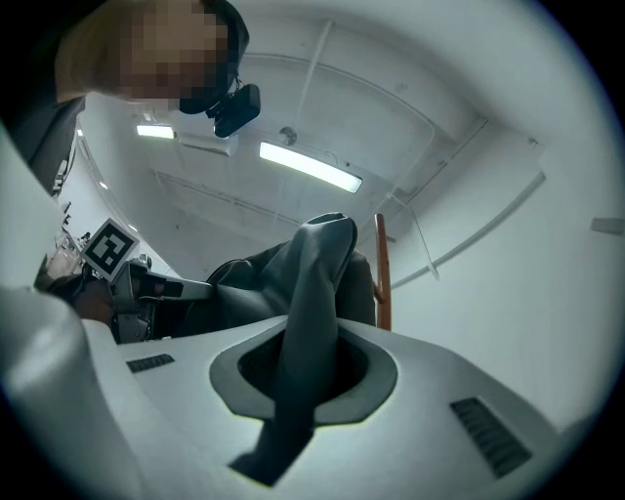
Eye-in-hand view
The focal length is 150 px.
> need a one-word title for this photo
Workshop
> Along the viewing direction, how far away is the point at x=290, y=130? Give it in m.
1.23
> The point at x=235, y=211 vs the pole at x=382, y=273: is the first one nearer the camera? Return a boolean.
false
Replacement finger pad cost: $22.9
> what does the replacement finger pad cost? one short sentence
The replacement finger pad costs $22.9.
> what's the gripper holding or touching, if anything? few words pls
nothing that I can clearly see
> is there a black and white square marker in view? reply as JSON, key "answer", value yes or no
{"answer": "yes"}
